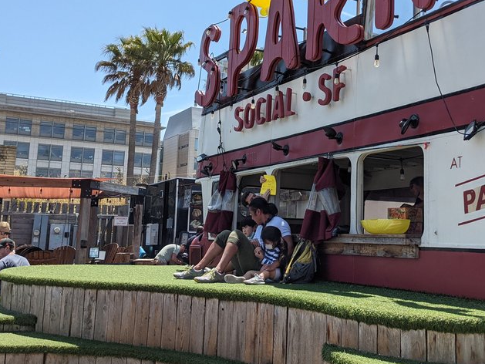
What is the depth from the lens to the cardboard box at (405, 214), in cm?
664.8
